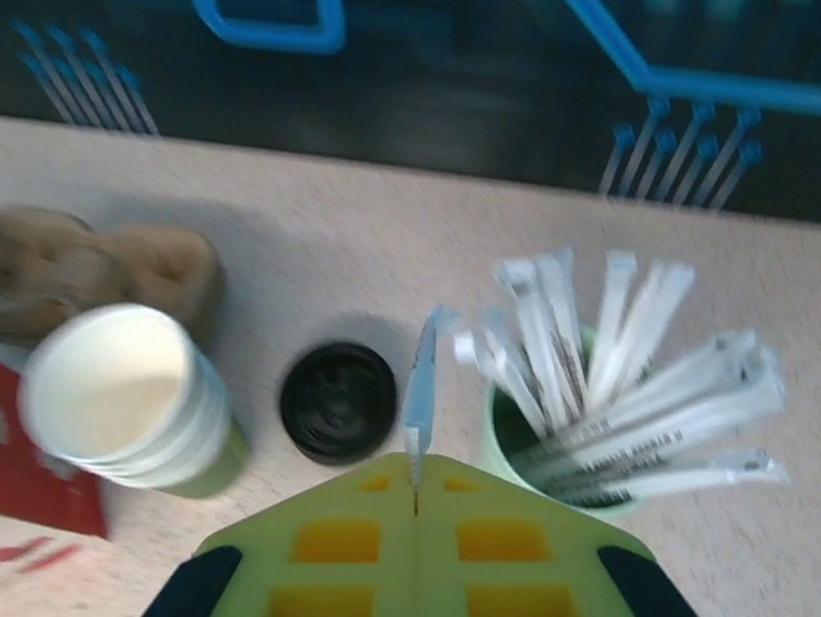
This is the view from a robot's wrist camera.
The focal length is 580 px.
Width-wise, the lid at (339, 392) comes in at 8.9 cm.
